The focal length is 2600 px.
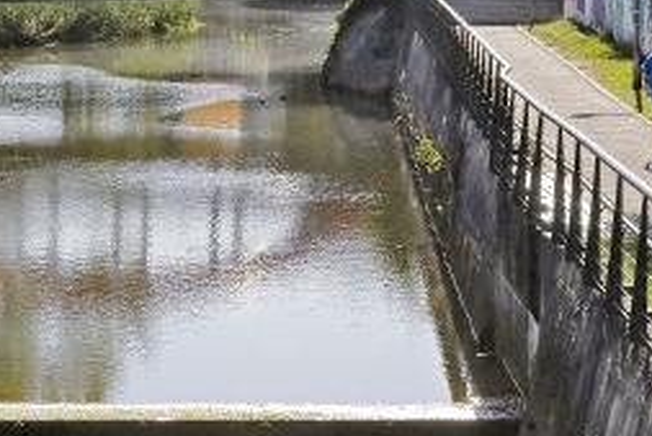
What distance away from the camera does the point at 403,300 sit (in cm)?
3488

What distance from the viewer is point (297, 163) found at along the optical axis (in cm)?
5096

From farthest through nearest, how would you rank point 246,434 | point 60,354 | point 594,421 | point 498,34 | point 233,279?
point 498,34 → point 233,279 → point 60,354 → point 246,434 → point 594,421

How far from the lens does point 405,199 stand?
45653 millimetres

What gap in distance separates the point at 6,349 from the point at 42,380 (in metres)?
1.97

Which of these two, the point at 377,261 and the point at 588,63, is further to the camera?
the point at 588,63

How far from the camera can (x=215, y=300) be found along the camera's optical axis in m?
35.0

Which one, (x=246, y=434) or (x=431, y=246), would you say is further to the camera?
(x=431, y=246)

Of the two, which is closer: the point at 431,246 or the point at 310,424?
the point at 310,424

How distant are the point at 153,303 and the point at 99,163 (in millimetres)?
16799

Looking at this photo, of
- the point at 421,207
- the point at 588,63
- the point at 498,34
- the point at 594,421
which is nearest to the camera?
the point at 594,421

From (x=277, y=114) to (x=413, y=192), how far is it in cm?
1480

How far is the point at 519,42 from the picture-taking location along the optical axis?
59830mm

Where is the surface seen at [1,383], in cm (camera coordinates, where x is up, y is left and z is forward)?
(-185, 365, 2909)

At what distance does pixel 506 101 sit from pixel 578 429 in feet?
41.1

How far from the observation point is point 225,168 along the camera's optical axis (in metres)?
50.1

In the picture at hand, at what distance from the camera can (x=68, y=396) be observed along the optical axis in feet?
93.1

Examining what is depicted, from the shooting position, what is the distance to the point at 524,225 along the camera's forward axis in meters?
28.0

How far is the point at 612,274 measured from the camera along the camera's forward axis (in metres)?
20.6

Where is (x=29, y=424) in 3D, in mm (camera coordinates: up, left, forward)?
(-2022, 2904, 25398)

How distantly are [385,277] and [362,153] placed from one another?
53.9ft

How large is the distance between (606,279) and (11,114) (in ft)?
135

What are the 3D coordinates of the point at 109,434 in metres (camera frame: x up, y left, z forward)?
(-2.12, 2.12, 25.40)
